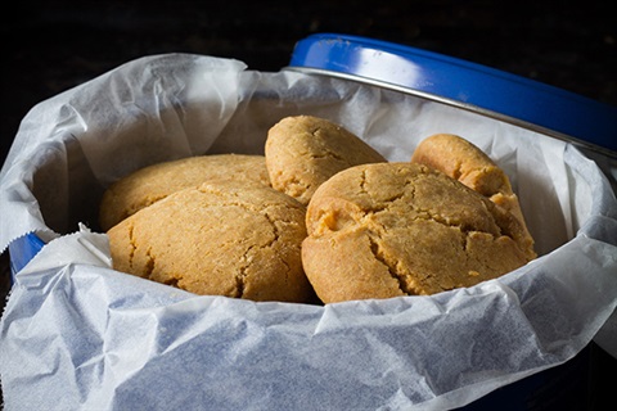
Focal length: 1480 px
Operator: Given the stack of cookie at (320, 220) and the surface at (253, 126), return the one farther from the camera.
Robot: the surface at (253, 126)
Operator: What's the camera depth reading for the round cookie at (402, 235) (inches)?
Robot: 21.2 inches
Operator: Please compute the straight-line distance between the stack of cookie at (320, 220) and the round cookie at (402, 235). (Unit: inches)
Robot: 1.2 inches
